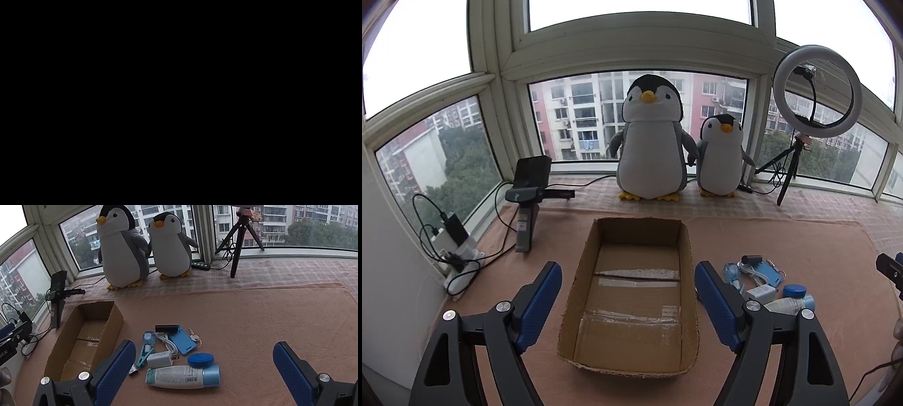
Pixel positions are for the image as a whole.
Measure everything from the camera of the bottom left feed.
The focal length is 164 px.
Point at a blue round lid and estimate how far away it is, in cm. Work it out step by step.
Location: (200, 359)
Opposite edges: (187, 360), (214, 360)
Span in the image = 214 − 187 = 27 px
Physical span ≈ 4.8 cm
Depth = focal length × physical span / span in the image = 164 × 4.8 / 27 = 29.2 cm
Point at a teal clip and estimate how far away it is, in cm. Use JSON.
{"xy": [143, 355], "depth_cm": 32.3}
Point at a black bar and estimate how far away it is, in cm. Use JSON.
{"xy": [166, 329], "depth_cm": 35.4}
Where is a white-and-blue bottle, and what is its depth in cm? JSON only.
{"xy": [183, 377], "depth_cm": 26.1}
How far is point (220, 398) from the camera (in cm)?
24.7
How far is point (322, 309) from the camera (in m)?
0.357
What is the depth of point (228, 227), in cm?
54.7
